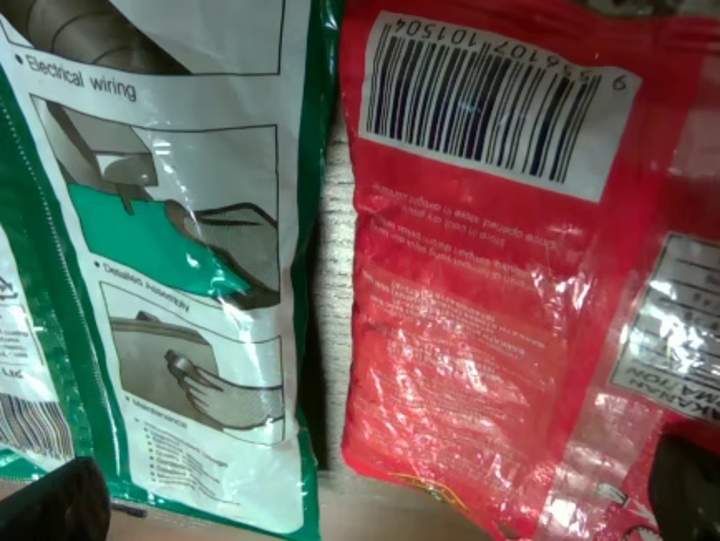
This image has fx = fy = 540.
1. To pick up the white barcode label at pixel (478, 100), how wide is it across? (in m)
0.020m
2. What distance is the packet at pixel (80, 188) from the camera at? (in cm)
10.7cm
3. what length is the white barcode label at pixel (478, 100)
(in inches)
1.6in
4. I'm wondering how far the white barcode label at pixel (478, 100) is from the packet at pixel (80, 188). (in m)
0.079m
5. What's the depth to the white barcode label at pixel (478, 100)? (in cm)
8.3cm
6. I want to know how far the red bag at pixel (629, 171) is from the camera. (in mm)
79mm
